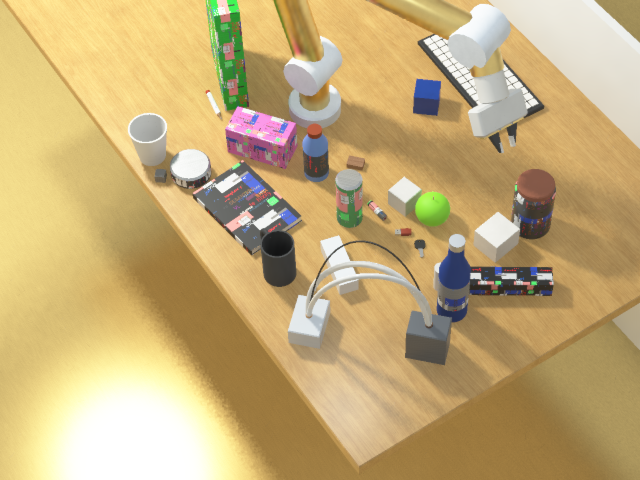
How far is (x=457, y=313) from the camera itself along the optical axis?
2.969 meters

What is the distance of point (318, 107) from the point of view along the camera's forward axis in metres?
3.263

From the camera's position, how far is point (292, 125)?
3194 millimetres

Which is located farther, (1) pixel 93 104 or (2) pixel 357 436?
(1) pixel 93 104

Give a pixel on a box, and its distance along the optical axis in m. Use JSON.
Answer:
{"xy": [496, 237], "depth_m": 3.045}

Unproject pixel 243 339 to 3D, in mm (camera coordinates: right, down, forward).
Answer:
(-185, 240, 3719)

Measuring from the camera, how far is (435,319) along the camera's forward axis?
9.488ft

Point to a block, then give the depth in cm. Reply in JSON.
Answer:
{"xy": [426, 97], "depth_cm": 326.1}

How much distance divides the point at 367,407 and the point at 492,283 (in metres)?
0.354

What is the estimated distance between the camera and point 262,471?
3.511 metres

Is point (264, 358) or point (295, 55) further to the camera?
point (264, 358)

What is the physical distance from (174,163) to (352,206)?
1.312 feet

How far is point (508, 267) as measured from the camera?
9.899ft

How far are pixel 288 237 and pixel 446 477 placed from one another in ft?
2.636

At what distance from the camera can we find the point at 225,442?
355.7cm

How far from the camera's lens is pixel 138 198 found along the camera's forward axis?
397.9cm

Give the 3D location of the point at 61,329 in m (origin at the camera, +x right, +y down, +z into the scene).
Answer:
(-0.630, 0.218, 3.750)

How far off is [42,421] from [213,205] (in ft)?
2.608

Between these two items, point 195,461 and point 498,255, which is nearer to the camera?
point 498,255
